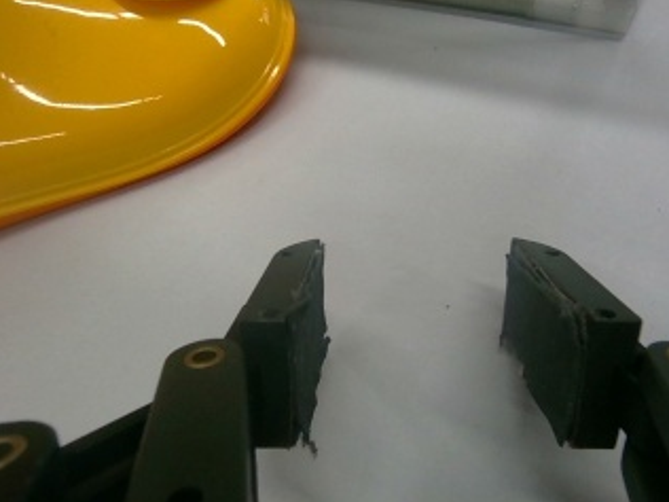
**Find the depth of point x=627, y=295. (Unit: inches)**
4.2 inches.

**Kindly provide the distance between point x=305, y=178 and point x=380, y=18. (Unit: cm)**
8.8 centimetres.

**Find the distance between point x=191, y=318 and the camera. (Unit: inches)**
5.2 inches.

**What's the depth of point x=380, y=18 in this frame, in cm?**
18.9 centimetres.

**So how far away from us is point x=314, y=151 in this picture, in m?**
0.156 metres.

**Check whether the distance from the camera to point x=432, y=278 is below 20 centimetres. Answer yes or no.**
Yes.

